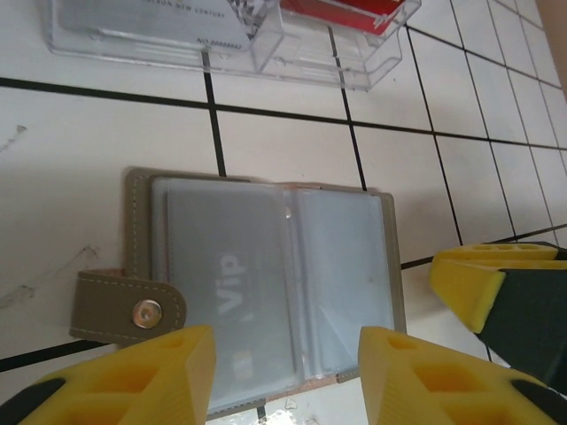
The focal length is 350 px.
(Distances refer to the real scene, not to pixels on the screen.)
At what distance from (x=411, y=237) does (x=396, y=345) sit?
0.178m

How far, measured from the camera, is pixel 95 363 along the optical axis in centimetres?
7.0

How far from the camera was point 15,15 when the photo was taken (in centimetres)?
13.5

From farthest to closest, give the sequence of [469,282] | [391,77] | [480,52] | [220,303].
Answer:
[480,52]
[391,77]
[469,282]
[220,303]

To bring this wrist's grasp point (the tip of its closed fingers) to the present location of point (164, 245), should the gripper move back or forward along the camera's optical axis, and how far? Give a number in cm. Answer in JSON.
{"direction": "forward", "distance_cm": 4.6}

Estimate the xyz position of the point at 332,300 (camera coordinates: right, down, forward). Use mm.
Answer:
(26, 44, 180)

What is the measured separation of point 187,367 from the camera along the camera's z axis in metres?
0.071

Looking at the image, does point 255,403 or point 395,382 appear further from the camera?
point 255,403

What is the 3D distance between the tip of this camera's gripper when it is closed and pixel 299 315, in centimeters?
7.4

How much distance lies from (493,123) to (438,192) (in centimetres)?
15.1

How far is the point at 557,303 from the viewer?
15.1cm

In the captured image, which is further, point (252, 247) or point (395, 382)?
point (252, 247)

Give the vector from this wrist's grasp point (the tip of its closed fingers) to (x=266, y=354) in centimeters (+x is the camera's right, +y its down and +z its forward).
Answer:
(-0.8, 2.7, 5.9)

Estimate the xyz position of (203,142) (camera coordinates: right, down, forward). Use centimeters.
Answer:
(-3.8, -3.5, 16.9)

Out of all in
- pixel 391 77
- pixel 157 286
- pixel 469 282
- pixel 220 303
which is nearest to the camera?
pixel 157 286

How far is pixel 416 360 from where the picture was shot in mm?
71

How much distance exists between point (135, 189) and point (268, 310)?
0.078 m

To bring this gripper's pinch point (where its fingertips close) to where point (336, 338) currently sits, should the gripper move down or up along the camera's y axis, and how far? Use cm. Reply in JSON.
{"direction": "down", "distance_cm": 2.9}

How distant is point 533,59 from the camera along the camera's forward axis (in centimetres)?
48.4

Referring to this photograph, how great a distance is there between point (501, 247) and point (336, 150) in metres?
0.113

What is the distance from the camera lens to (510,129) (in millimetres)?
386

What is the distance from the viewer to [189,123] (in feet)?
0.549

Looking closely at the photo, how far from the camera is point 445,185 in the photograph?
283mm

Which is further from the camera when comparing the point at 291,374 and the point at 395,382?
the point at 291,374

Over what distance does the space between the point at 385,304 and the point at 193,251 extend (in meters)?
0.119

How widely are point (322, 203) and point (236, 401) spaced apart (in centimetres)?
10.4

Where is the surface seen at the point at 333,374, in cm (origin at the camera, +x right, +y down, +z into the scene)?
(2.6, 8.0, 17.4)
